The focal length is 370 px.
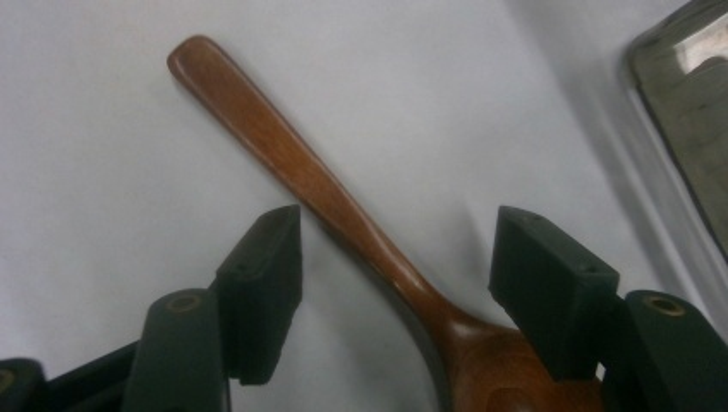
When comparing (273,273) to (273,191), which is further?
(273,191)

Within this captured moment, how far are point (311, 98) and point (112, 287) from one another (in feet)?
0.268

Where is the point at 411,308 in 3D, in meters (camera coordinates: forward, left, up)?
(0.109, -0.014, -0.030)

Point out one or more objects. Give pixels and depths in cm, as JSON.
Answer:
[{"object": "wooden spoon", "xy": [318, 194], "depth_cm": 11.0}]

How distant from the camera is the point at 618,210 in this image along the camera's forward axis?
0.121m

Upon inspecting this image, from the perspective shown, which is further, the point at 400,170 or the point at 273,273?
the point at 400,170

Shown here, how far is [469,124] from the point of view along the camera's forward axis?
120 mm

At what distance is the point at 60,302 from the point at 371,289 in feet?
0.298

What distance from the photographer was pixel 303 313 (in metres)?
0.112

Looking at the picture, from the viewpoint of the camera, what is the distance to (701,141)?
10.9 centimetres

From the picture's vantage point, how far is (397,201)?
0.117m

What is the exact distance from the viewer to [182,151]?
0.113 meters

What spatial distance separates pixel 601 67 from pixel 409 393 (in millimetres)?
123

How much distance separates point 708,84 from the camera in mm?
101

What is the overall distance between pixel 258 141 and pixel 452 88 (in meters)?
0.063

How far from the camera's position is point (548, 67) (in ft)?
0.403

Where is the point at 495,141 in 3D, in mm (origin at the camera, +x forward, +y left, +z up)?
(120, -42, 21)
